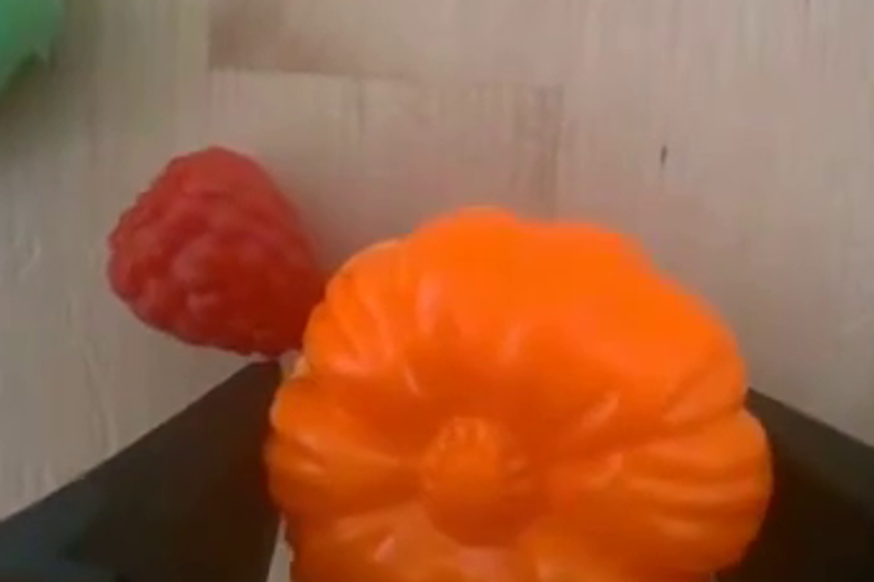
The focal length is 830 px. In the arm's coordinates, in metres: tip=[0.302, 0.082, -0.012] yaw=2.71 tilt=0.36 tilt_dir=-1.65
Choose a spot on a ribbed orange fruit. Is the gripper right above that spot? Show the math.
Ribbed orange fruit: pixel (519, 493)
Spot straight below the gripper: (489, 418)
Gap right in the picture ≈ 0.004 m
Gap up in the picture ≈ -0.001 m
Picture right, in the arm's axes = (cos(yaw), sin(yaw)) = (cos(2.71), sin(2.71)) = (-0.908, 0.418)
Picture up, in the arm's axes = (-sin(yaw), cos(yaw)) = (-0.418, -0.908)
Move = gap right × picture right + gap up × picture up = 0.004 × (-0.908, 0.418) + (-0.001) × (-0.418, -0.908) = (-0.003, 0.003) m
Target = tip + move = (0.302, 0.082) + (-0.003, 0.003) = (0.299, 0.085) m
Distance to move = √((-0.003)² + 0.003²) = 0.004 m
Lined up (within 0.02 m)? 0.004 < 0.02, so yes
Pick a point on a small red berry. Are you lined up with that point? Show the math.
Small red berry: pixel (214, 249)
Spot straight below the gripper: (489, 418)
Gap right in the picture ≈ -0.031 m
Gap up in the picture ≈ 0.022 m
Picture right, in the arm's axes = (cos(yaw), sin(yaw)) = (cos(2.71), sin(2.71)) = (-0.908, 0.418)
Picture up, in the arm's axes = (-sin(yaw), cos(yaw)) = (-0.418, -0.908)
Move = gap right × picture right + gap up × picture up = -0.031 × (-0.908, 0.418) + 0.022 × (-0.418, -0.908) = (0.019, -0.033) m
Target = tip + move = (0.302, 0.082) + (0.019, -0.033) = (0.321, 0.049) m
Distance to move = √(0.019² + (-0.033)²) = 0.038 m
Lined up (within 0.02 m)? 0.038 ≥ 0.02, so no
